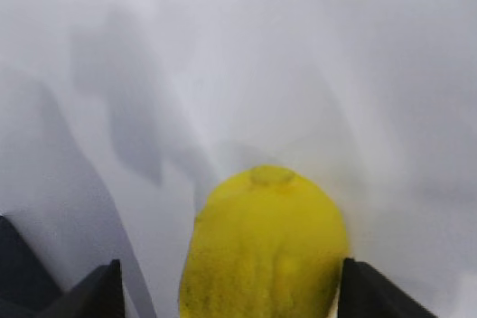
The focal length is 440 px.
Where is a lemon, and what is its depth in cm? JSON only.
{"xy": [262, 281], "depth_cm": 10.7}
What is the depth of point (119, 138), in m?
0.191
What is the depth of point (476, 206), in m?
0.111
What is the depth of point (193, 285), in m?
0.118
